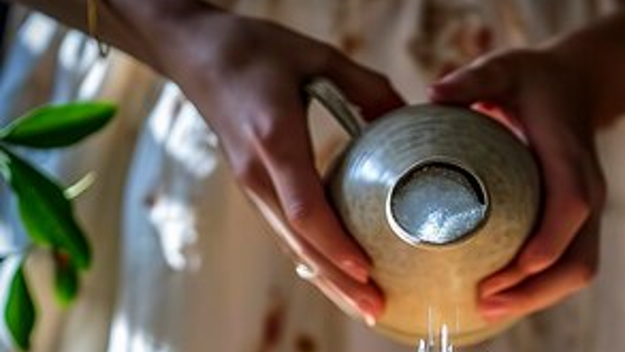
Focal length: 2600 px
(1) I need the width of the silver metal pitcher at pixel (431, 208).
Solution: 0.12 meters
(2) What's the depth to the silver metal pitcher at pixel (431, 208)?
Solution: 1.26 meters
